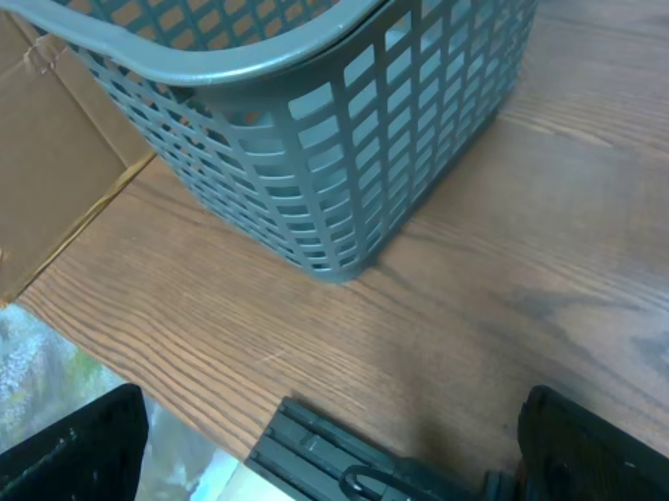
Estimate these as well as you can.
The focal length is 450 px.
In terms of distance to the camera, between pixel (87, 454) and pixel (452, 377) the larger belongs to pixel (452, 377).
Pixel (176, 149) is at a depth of 35.0 cm.
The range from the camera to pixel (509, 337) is 38.5 cm.
